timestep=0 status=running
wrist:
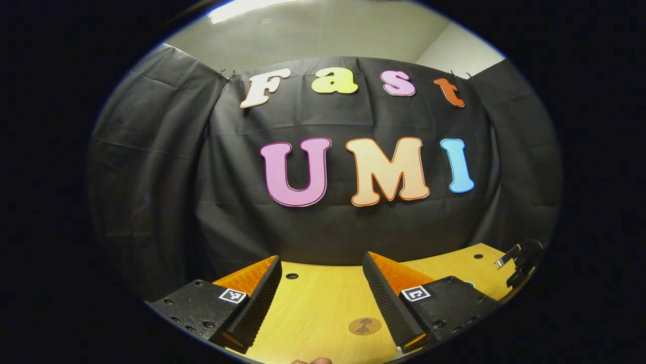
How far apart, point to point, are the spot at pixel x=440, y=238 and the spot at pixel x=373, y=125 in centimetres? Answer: 66.2
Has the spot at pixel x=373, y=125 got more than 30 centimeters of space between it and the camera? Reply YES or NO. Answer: YES
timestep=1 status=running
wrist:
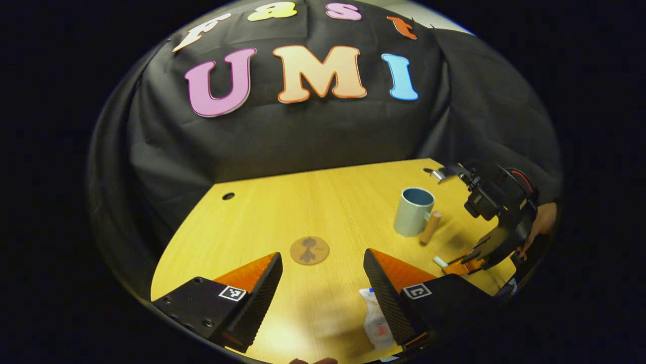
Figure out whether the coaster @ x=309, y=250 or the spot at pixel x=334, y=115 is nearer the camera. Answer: coaster @ x=309, y=250
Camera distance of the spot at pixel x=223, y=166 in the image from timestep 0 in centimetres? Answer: 66.6
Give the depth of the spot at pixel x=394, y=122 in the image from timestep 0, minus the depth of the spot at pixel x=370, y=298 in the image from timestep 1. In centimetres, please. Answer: 41.5
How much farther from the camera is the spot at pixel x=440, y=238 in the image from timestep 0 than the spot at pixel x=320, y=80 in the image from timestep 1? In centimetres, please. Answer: 8.9
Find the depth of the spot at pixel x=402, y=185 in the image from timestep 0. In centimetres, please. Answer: 60.7
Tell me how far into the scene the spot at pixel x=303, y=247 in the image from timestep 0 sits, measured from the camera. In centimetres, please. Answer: 65.3
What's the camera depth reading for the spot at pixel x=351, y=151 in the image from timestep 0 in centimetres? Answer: 61.8
